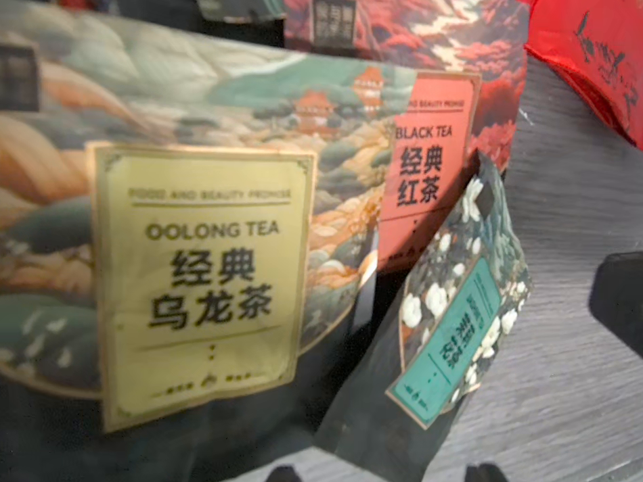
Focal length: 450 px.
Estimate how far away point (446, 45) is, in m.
0.111
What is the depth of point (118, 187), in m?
0.071
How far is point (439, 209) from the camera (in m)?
0.123
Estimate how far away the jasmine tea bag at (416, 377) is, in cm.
12.7
